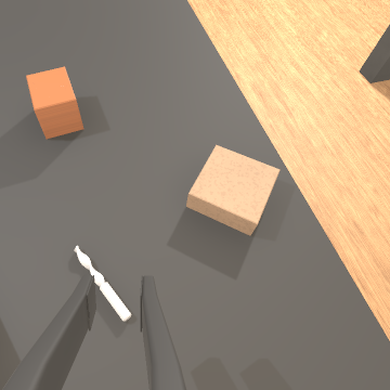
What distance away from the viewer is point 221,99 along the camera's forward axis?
0.408 meters

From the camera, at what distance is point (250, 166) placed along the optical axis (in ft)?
1.057

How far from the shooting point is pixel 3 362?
226 mm

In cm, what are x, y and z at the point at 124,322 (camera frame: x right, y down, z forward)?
(-5.8, 10.6, 25.5)

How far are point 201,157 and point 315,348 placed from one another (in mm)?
205

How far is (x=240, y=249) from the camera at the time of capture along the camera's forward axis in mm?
302

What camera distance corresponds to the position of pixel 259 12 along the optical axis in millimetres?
1767

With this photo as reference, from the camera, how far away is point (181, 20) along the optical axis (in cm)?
49.5

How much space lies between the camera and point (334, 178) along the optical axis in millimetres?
1217

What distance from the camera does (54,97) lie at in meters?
0.316

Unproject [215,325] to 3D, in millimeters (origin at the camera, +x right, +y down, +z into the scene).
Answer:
(15, 107, 264)

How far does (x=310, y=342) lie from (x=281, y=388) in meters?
0.043

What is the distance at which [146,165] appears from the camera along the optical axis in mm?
341

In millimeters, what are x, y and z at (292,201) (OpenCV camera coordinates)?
(97, 6, 338)
